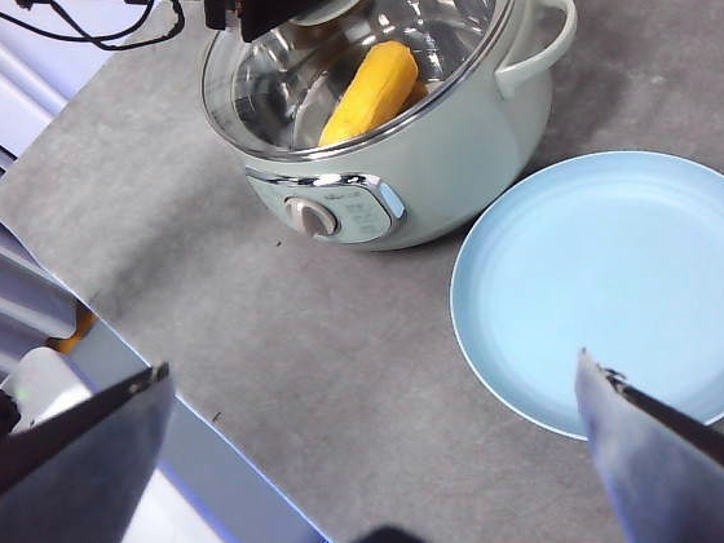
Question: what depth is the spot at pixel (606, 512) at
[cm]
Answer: I'd estimate 32.5 centimetres.

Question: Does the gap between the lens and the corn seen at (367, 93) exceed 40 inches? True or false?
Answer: false

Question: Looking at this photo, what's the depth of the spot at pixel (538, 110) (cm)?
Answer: It's about 41.0 centimetres away.

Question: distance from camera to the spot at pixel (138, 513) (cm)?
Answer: That's 46.9 centimetres.

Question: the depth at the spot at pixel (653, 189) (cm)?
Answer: The spot at pixel (653, 189) sits about 39.2 centimetres away.

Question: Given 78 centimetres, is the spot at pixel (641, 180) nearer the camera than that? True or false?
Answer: true

